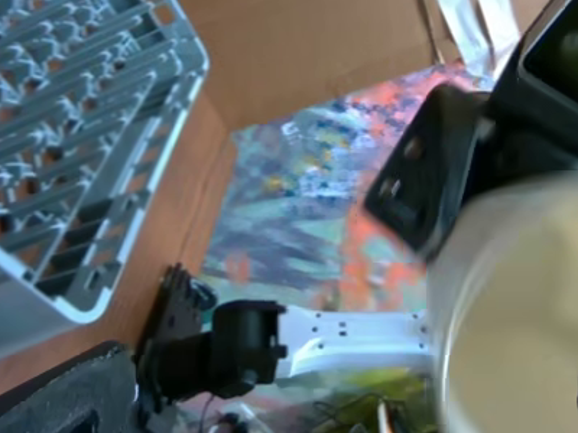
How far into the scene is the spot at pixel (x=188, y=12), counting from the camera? Estimated at 827 mm.
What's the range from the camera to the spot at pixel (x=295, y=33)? Maybe 829 mm.
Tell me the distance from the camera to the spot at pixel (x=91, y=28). 618 mm from the camera.
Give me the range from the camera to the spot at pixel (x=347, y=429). It's roughly 1544 mm from the lens.
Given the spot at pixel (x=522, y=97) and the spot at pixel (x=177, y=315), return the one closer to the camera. The spot at pixel (x=522, y=97) is nearer.
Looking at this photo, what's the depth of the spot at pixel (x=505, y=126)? I'd say 195 mm.
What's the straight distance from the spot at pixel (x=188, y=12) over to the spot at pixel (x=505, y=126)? Looks like 754 mm.
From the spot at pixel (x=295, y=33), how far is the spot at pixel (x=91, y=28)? ~344 mm
